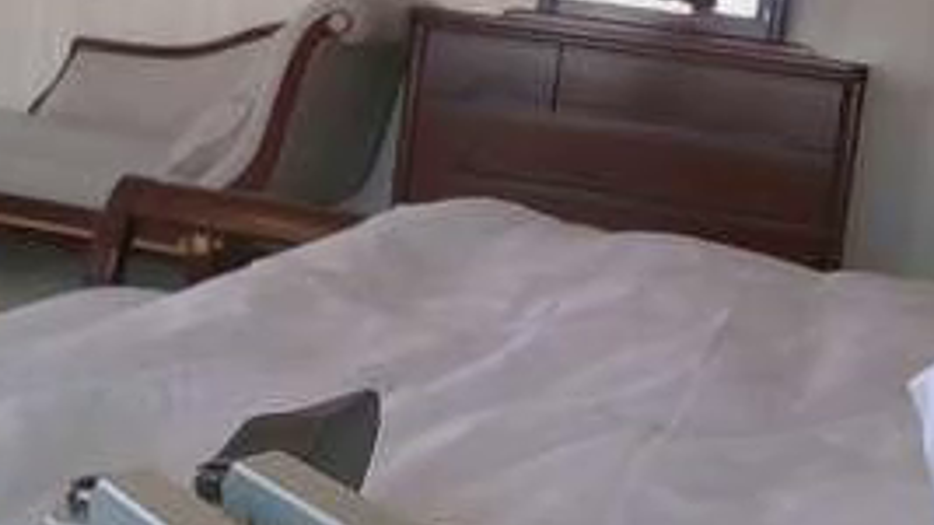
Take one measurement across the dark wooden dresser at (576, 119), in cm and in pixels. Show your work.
Real size ≈ 107.4 cm
Edges: (412, 93), (850, 164)
Apparent size = sqrt((850 - 412)^2 + (164 - 93)^2) = 444 px
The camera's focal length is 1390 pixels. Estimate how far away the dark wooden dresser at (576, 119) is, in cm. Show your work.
Depth = focal length * real size / apparent size = 1390 * 107.4 / 444 = 336.2 cm
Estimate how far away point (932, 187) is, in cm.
363.3
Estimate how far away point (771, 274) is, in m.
1.640
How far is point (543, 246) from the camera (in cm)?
167.0
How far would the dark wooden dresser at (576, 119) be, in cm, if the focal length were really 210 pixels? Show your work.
Depth = focal length * real size / apparent size = 210 * 107.4 / 444 = 50.8 cm
